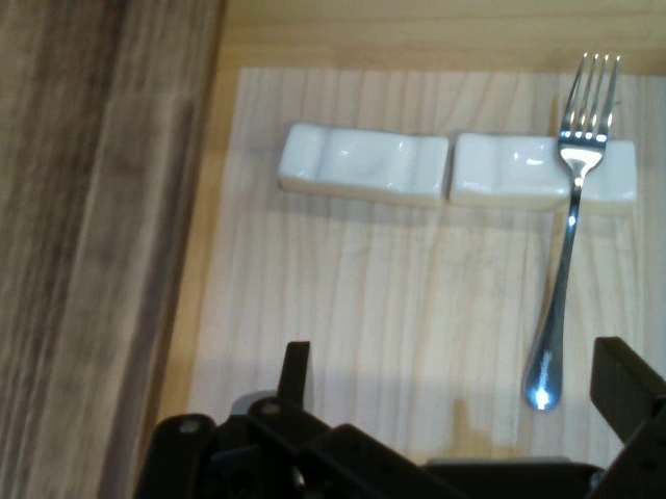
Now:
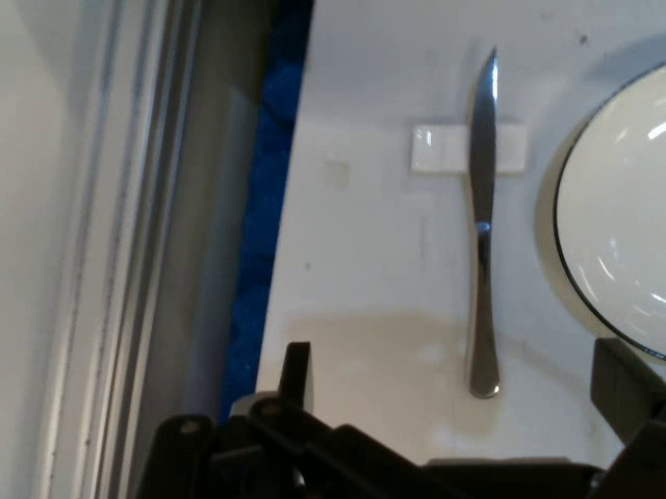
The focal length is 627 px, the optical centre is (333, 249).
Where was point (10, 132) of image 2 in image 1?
out of view
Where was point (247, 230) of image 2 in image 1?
out of view
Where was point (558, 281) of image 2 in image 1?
out of view
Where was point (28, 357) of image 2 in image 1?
out of view
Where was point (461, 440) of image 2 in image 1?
out of view
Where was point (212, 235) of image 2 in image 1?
out of view
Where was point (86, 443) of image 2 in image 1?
out of view
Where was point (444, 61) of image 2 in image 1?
out of view
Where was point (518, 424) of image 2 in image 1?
out of view
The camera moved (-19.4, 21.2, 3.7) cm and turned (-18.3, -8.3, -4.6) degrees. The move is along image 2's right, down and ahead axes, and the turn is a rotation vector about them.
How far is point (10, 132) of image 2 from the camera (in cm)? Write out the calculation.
Same point in image 1: out of view, so can't triangulate
Estimated depth ~ 48.5 cm
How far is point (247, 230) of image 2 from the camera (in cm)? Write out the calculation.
Same point in image 1: out of view, so can't triangulate
Estimated depth ~ 71.9 cm
